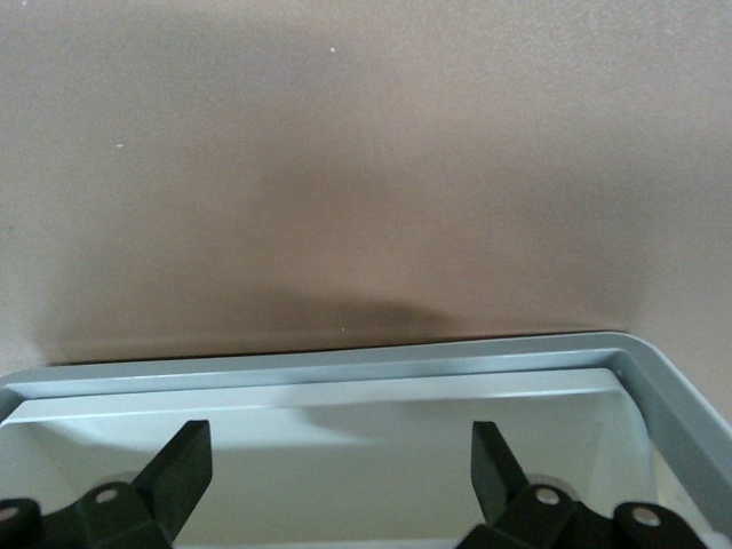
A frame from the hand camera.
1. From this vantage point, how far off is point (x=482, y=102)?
14.0 cm
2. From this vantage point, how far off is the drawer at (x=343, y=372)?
17.8 cm
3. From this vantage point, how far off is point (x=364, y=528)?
21.9 cm
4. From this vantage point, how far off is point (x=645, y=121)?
14.1 cm
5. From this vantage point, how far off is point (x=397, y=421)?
17.7 cm
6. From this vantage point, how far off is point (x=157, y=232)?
16.9 cm
